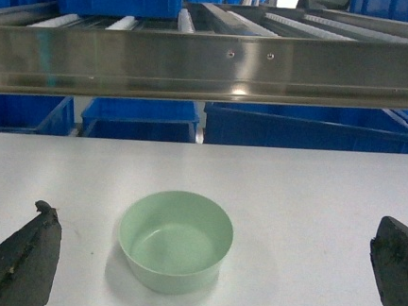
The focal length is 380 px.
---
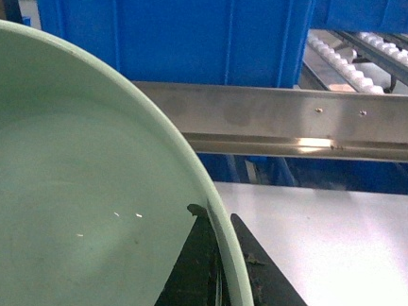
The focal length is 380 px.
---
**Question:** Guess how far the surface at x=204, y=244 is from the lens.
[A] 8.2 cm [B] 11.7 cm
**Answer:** [A]

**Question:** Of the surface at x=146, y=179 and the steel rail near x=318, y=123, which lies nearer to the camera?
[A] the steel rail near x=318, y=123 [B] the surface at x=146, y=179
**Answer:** [B]

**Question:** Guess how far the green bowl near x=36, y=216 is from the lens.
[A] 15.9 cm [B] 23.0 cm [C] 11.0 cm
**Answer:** [C]

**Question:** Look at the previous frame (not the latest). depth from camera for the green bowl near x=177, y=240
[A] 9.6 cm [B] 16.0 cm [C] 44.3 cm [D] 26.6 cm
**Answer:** [C]

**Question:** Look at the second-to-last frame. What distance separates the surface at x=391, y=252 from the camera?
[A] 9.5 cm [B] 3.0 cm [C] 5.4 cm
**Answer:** [A]

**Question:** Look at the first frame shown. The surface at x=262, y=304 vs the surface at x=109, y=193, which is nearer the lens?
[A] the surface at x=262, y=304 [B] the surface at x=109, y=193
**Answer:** [A]

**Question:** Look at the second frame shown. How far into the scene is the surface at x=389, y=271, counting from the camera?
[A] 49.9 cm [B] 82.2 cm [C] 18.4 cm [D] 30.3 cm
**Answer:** [A]

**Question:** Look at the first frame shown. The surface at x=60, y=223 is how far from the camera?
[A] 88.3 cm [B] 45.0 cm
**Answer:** [B]

